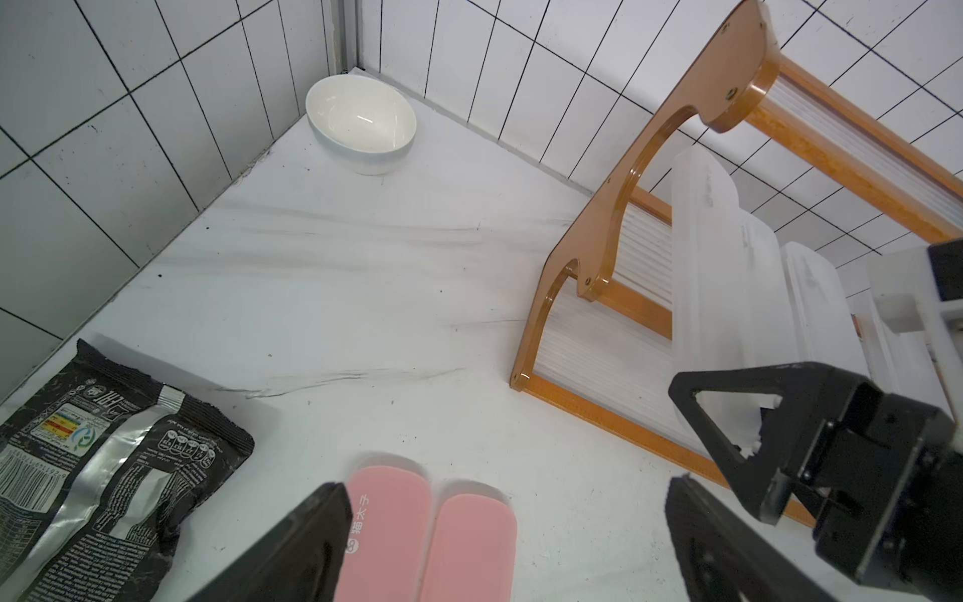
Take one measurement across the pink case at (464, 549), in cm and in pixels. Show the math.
Actual size ~ 7.8 cm
Edge pixels: (431, 546), (514, 555)
Size in the image = sqrt((514 - 431)**2 + (555 - 546)**2) = 83 px
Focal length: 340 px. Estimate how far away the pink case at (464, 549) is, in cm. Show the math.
Distance = focal length * actual size / size in the image = 340 * 7.8 / 83 = 32.0 cm
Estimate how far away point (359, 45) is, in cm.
51.5
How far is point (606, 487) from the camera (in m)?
0.37
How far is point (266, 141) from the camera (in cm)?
44.7
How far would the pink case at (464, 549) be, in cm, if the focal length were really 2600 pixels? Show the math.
Distance = focal length * actual size / size in the image = 2600 * 7.8 / 83 = 244.3 cm
